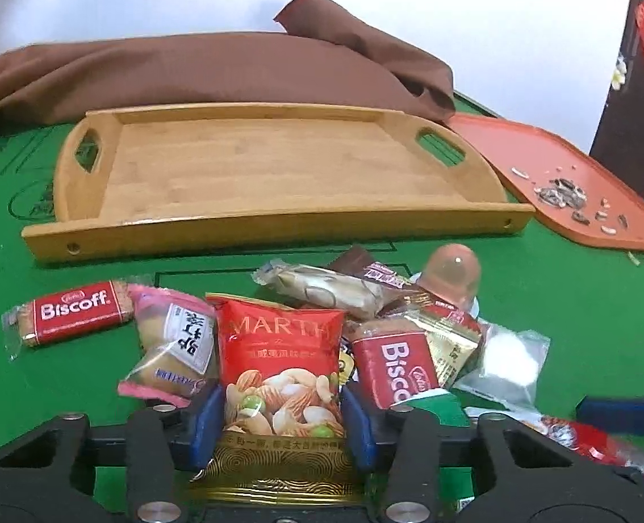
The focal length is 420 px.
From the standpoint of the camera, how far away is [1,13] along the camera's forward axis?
2.203 feet

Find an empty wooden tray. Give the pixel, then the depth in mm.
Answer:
(266,225), 256 mm

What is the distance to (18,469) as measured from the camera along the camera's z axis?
5.7cm

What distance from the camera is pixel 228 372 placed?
0.456ft

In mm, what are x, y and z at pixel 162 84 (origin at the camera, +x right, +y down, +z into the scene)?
(-182, -211, 443)

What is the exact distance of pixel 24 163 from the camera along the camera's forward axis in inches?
13.37

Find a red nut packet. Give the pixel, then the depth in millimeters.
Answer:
[280,361], 140 millimeters

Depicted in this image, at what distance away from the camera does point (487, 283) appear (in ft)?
0.900

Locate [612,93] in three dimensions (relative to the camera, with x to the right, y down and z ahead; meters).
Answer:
(1.110, -0.648, 1.235)

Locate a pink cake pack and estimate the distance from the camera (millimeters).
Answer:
(175, 350), 155 millimeters

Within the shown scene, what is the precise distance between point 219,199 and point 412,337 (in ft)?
0.570

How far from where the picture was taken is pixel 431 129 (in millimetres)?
435

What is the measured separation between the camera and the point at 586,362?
22.5cm

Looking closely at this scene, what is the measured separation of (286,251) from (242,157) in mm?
132

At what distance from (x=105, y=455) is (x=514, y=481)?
0.296 feet

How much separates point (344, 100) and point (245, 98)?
126 mm

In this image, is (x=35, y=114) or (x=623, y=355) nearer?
(x=623, y=355)

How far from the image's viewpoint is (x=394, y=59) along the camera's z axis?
649mm

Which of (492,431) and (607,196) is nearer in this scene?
(492,431)

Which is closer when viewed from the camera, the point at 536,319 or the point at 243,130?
the point at 536,319
